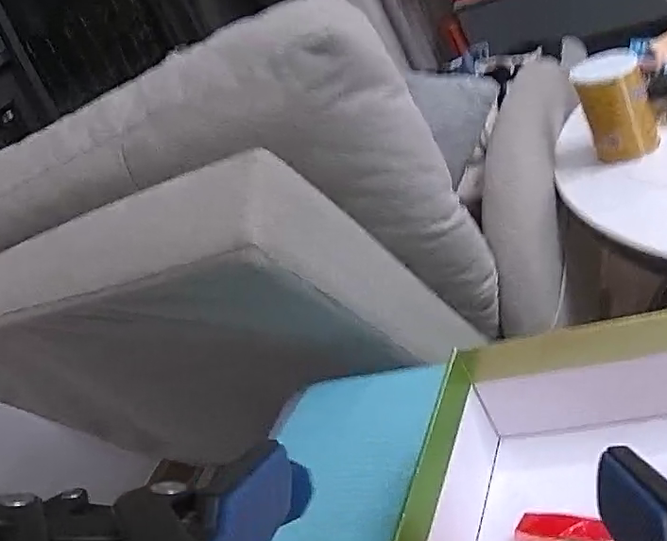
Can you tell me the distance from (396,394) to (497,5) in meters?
1.98

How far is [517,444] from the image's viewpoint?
1.218 feet

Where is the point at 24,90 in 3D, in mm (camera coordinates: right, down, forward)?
(-647, -366, 1317)

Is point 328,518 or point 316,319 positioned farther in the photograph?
point 316,319

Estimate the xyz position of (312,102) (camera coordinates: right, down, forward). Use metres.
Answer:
(-0.017, -0.119, 0.493)

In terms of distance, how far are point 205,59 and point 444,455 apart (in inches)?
14.14

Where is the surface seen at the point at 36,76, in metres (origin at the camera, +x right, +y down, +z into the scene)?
(-0.627, -0.398, 1.330)

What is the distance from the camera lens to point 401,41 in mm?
2329

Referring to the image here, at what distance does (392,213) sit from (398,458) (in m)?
0.21

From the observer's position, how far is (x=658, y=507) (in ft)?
0.30

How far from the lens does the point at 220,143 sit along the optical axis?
1.666 ft

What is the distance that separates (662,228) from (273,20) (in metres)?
0.43

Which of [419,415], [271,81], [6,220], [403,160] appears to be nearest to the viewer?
[419,415]

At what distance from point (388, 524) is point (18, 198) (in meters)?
0.45

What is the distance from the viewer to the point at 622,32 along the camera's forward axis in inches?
79.47

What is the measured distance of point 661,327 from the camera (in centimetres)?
30.7

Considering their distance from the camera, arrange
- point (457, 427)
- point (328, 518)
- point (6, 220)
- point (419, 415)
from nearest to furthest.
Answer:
point (457, 427)
point (328, 518)
point (419, 415)
point (6, 220)

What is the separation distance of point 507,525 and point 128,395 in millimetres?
464

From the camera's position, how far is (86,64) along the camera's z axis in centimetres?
154.9

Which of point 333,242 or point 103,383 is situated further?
point 103,383

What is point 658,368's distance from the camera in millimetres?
319

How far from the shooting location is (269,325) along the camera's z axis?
1.649 ft

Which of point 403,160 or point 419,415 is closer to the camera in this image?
point 419,415
